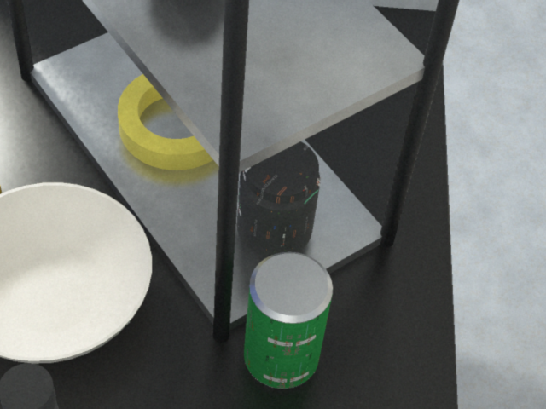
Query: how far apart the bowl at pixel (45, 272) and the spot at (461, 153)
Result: 118.1 cm
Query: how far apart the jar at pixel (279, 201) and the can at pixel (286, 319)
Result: 12.6 cm
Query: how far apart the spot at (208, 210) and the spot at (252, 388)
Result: 18.3 cm
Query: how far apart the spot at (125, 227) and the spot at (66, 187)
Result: 6.6 cm
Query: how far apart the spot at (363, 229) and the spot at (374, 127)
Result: 14.0 cm
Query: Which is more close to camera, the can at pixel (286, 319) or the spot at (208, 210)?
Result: the can at pixel (286, 319)
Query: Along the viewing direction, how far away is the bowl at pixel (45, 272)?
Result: 98.9 cm
